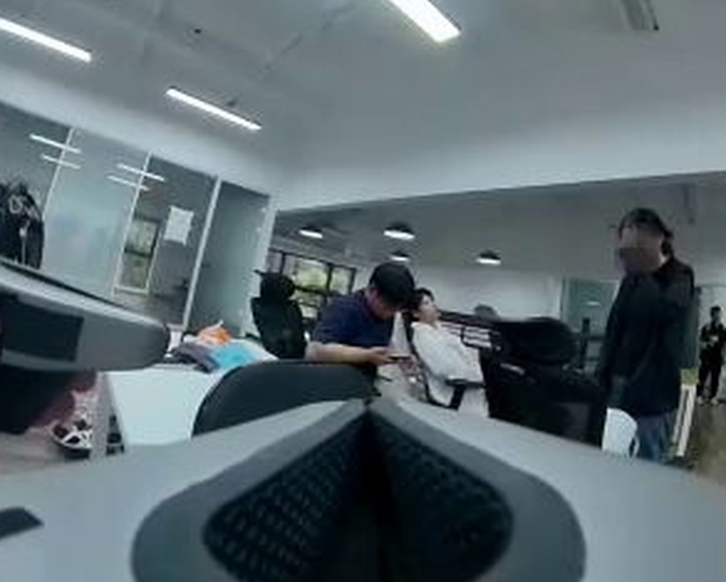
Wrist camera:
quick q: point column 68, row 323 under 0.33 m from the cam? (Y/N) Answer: Y
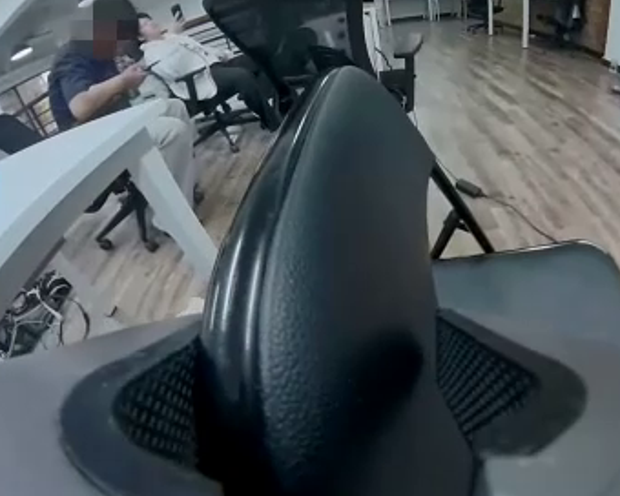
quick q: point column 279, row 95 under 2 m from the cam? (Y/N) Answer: Y
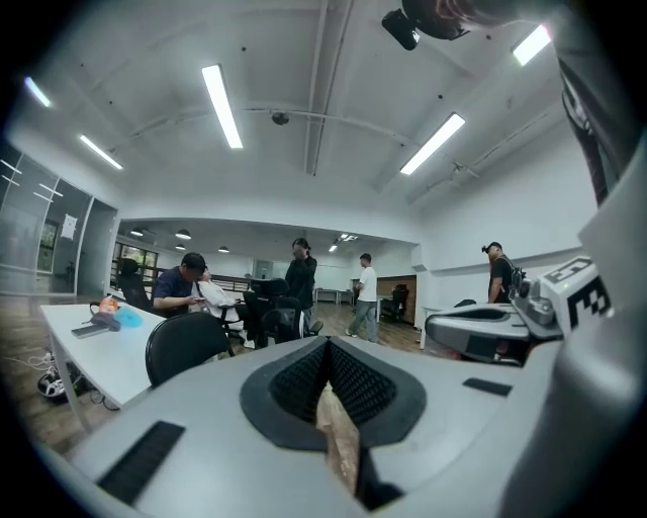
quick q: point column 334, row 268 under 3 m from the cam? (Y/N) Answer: N
